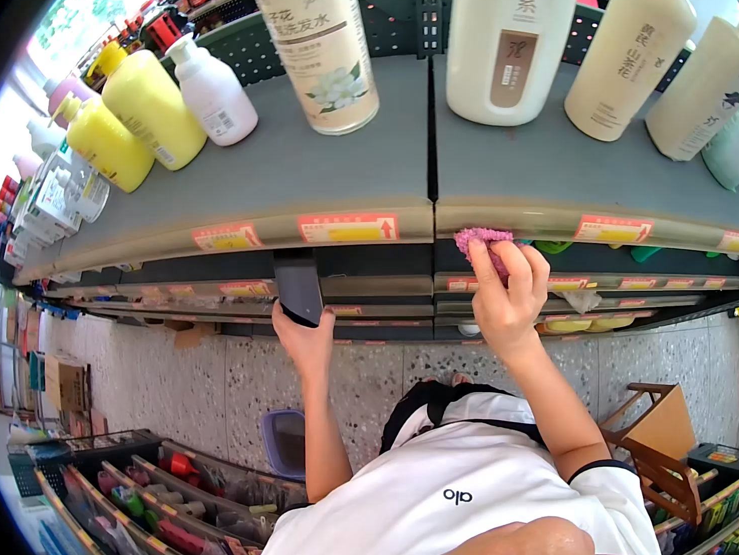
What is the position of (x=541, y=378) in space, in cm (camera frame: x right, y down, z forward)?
(19.4, 11.7, 30.1)

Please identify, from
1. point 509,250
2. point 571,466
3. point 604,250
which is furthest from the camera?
point 604,250

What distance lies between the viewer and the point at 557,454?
300mm

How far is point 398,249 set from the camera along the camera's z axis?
0.500 meters

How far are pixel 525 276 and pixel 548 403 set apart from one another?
7.18 inches

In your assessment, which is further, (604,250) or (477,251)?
(604,250)

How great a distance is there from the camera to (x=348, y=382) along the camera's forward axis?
144.1 centimetres

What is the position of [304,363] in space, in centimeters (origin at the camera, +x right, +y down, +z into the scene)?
(-9.8, 12.4, 43.6)

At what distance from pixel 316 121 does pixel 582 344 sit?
1.579 m

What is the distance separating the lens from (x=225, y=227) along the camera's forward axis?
307 mm

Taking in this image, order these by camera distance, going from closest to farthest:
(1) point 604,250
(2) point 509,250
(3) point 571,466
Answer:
(2) point 509,250
(3) point 571,466
(1) point 604,250

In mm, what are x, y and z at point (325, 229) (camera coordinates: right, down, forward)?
(-42, -45, 286)

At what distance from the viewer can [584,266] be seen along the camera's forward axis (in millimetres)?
435

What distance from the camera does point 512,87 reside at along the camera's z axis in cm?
21.6

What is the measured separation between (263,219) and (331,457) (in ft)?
1.132

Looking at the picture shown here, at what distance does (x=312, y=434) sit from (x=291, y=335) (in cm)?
15.3

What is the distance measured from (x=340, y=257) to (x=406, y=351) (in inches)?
39.41

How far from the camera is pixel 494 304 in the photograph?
0.260 metres

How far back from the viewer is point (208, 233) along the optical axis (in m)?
0.312

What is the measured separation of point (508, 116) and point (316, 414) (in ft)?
1.484

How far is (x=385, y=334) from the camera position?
126.3 centimetres
